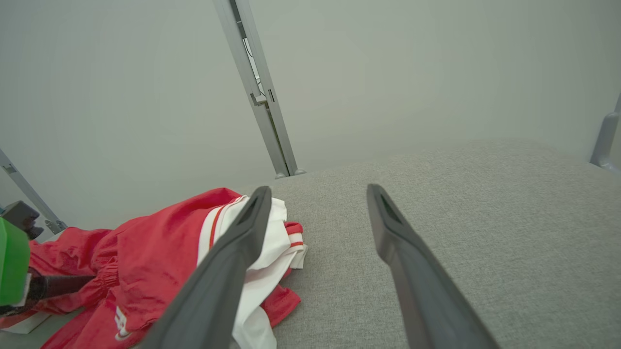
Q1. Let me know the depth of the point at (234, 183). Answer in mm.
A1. 816 mm

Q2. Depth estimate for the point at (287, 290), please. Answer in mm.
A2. 222 mm

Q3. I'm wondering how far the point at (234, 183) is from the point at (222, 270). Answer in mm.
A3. 782 mm

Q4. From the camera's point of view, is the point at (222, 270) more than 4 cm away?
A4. yes

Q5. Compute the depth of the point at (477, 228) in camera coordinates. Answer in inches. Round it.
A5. 10 in

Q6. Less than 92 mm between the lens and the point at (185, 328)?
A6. yes

